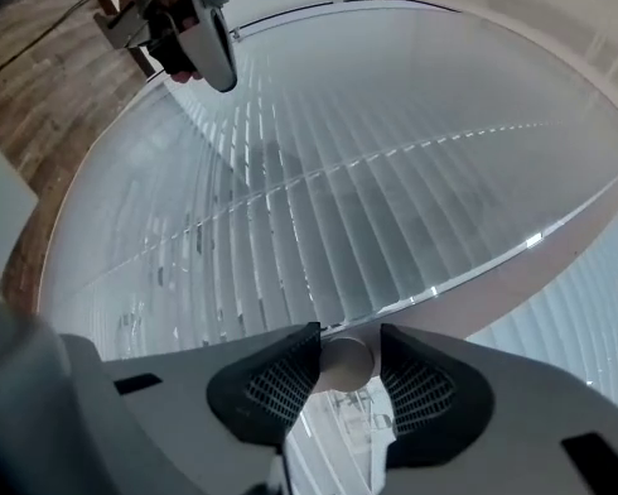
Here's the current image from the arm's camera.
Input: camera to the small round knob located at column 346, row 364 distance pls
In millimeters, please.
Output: 104 mm.
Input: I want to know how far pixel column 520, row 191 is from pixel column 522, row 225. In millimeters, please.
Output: 43 mm.
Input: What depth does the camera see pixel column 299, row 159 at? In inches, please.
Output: 8.0 in.
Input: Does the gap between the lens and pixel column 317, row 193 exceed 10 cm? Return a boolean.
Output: True
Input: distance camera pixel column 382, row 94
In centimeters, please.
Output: 21.1 cm.
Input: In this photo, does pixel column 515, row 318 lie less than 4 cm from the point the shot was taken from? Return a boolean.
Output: False
